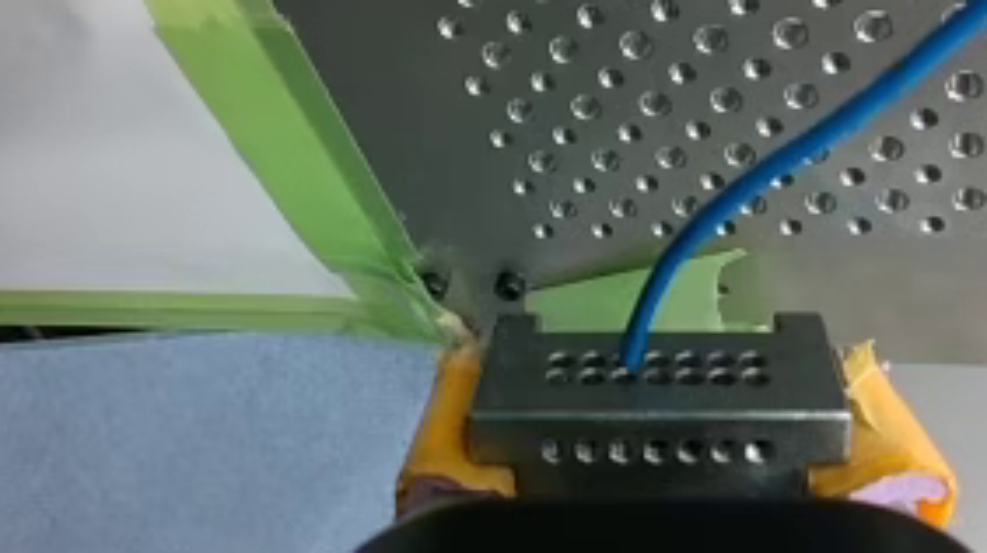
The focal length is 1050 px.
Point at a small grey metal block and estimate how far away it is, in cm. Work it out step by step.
Pixel: (712, 425)
Edges: (474, 406), (845, 406)
Span in the image = 845 − 474 = 371 px
Actual span ≈ 3.9 cm
Distance from the camera = focal length × actual span ÷ span in the image = 1050 × 3.9 ÷ 371 = 11.0 cm
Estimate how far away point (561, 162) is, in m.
0.319
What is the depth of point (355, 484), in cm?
50.6
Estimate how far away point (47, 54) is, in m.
0.332
